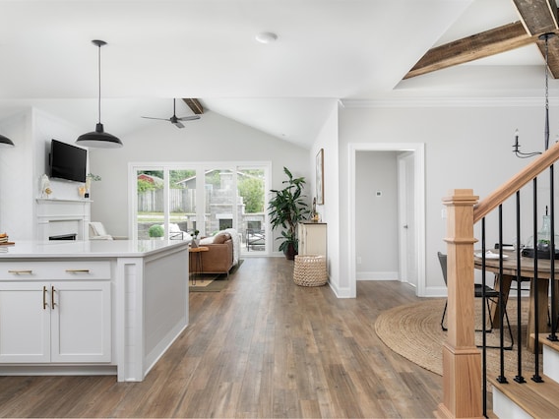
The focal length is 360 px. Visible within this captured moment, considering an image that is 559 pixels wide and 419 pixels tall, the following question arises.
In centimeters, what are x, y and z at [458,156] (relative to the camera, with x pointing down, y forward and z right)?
(-70, 474, 236)

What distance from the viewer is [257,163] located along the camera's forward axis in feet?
29.3

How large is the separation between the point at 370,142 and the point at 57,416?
418cm

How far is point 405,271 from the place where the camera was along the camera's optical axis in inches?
219

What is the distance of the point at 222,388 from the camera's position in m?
2.31

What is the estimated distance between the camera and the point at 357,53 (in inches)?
129

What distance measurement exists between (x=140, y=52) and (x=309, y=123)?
11.8 feet

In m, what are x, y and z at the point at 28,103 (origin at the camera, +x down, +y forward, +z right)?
(-1.72, 5.88, -4.08)

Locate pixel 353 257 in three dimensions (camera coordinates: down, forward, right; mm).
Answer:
(625, 4711, 975)

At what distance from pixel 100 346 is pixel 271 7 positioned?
2616 millimetres

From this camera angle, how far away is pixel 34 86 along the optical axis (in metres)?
4.17

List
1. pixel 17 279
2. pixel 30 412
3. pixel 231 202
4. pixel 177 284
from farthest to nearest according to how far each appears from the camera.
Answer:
pixel 231 202, pixel 177 284, pixel 17 279, pixel 30 412

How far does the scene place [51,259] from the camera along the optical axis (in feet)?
8.04

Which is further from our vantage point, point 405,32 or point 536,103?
point 536,103

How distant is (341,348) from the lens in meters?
2.95

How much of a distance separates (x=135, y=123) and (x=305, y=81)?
19.1 feet

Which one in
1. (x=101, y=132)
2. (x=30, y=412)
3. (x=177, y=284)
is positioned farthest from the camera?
(x=101, y=132)

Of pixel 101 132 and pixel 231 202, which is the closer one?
pixel 101 132

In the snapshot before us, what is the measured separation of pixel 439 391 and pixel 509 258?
55.6 inches

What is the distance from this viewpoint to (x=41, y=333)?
2459mm

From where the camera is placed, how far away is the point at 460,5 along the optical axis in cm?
246

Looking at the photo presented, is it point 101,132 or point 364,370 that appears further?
point 101,132

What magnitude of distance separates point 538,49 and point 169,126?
7.48 metres
